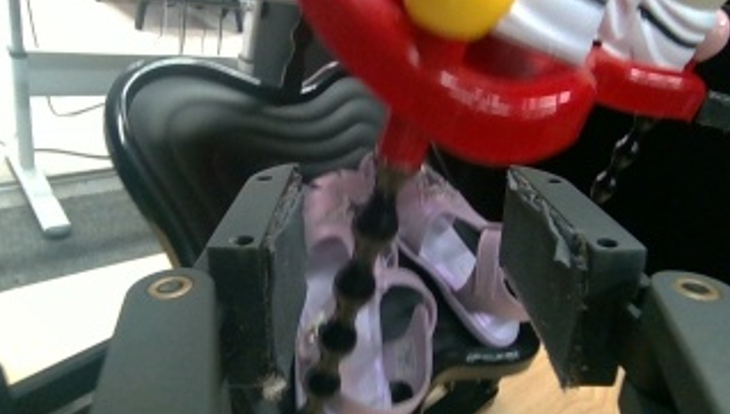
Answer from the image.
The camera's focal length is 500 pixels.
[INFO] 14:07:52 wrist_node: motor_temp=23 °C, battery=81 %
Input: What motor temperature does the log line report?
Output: 23 °C
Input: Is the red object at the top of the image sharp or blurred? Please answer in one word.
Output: Blurred
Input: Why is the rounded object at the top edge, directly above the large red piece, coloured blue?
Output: The rounded object above the large red piece is yellow, not blue.
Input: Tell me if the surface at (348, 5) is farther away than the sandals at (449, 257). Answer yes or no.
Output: No.
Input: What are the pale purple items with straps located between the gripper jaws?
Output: A pair of sandals
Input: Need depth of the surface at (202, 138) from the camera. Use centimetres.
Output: 32.9
